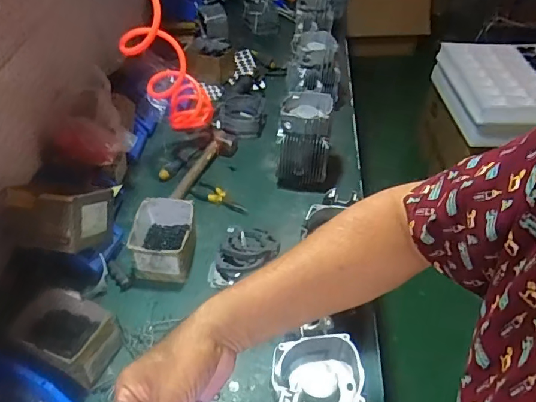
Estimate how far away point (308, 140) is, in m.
1.070
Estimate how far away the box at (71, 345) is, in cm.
80.5
